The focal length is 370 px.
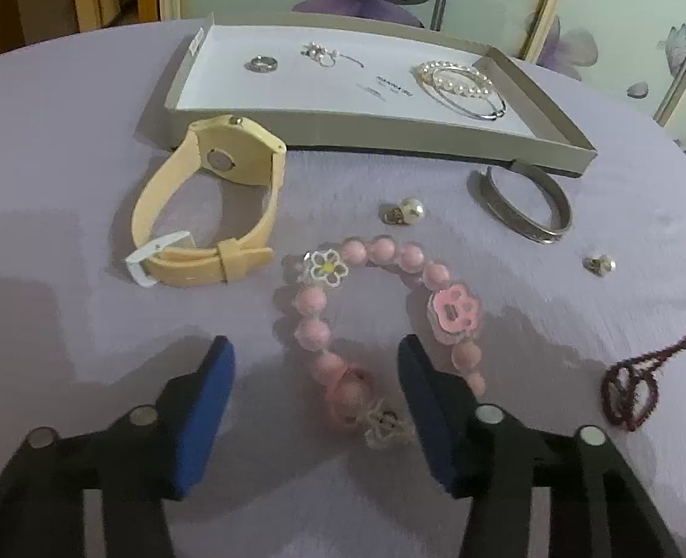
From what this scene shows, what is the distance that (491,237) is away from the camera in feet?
0.601

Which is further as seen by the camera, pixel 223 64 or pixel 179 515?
pixel 223 64

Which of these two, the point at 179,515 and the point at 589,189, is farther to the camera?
the point at 589,189

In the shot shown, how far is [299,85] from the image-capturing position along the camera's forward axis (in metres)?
0.236

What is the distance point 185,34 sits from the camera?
28.0 centimetres

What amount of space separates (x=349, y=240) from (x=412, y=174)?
6.6cm

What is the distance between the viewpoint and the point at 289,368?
127mm

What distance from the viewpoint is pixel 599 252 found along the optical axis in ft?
0.645

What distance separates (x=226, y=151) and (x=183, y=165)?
0.82 inches

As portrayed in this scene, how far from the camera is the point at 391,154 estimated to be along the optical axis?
20.6cm

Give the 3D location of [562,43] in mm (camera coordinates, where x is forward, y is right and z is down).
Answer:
(706, 605, -609)

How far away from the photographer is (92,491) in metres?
0.086

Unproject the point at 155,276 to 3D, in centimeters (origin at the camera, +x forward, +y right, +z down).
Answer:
(13.0, -7.3, 0.0)

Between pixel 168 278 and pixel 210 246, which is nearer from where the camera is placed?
pixel 168 278

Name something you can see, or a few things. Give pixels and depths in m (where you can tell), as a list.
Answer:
- pink bead bracelet (319, 328)
- gray tray (379, 136): 0.191 m
- lilac bench (19, 223): 0.134 m

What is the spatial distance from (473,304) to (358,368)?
55 mm

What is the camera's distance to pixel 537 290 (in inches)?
6.64

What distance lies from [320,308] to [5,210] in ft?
0.595
